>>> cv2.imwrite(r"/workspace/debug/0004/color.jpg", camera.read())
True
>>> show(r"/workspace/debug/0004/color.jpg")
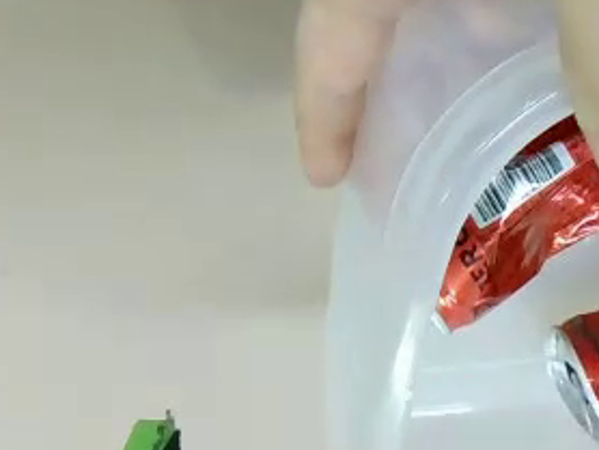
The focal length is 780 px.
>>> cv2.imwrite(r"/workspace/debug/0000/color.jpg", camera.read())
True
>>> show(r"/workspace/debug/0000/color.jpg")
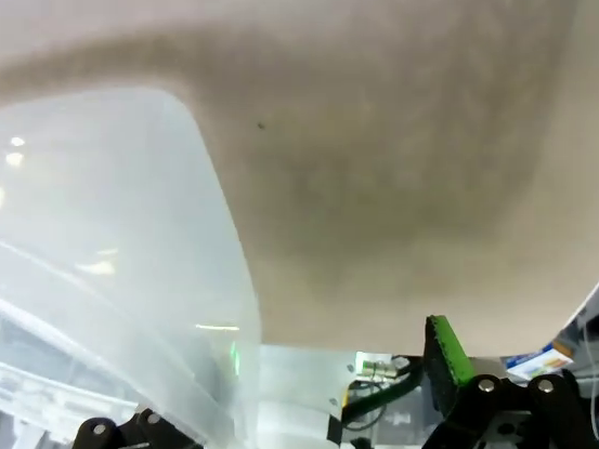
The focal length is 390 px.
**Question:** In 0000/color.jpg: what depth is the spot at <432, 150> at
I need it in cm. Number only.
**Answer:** 13.3

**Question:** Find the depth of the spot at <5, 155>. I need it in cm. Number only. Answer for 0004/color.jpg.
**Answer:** 31.3

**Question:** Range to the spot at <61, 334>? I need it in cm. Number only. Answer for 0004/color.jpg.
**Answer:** 36.4

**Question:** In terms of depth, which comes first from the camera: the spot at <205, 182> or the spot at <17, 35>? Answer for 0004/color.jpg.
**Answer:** spot at <17, 35>

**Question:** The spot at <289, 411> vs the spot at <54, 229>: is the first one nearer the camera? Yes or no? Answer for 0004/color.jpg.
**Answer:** no

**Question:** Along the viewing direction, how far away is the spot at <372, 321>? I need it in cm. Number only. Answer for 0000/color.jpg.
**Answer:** 23.1

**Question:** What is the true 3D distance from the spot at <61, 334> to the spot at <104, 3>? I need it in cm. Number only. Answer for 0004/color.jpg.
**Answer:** 16.1

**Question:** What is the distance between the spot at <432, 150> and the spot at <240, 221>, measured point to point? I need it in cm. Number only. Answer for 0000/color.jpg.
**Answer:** 9.1

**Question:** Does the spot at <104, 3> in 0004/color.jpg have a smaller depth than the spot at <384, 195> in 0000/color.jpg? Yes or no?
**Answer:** no

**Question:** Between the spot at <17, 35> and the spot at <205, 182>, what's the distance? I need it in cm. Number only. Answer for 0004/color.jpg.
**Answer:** 10.3

